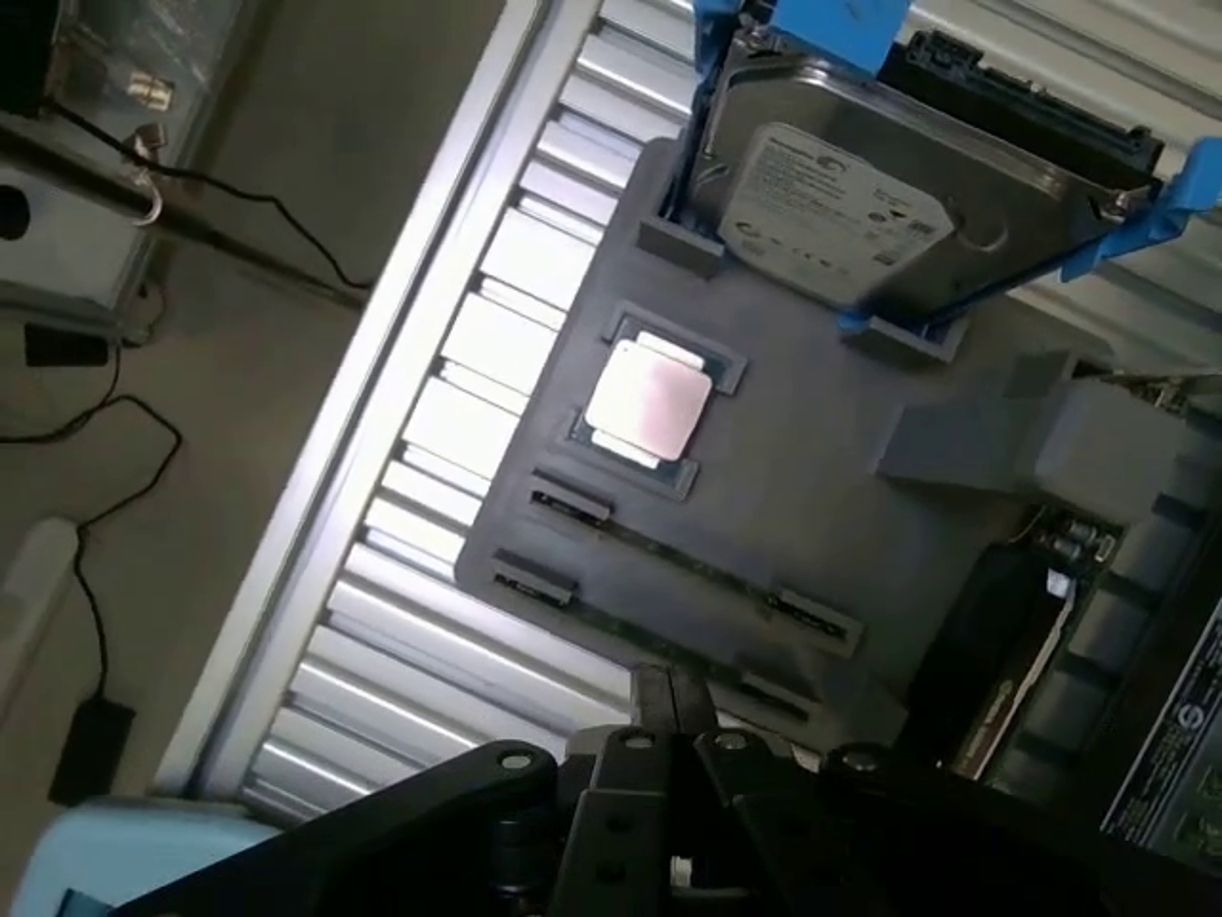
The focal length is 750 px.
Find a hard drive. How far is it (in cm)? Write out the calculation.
Pixel: (902, 195)
Opposite edges: (716, 89), (1066, 255)
Size in the image = sqrt((1066 - 716)^2 + (255 - 89)^2) = 387 px
True size: about 10.0 cm
Depth = focal length * true size / size in the image = 750 * 10.0 / 387 = 19.4 cm
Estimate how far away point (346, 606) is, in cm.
32.9
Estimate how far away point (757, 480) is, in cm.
31.2
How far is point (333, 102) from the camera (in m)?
1.127
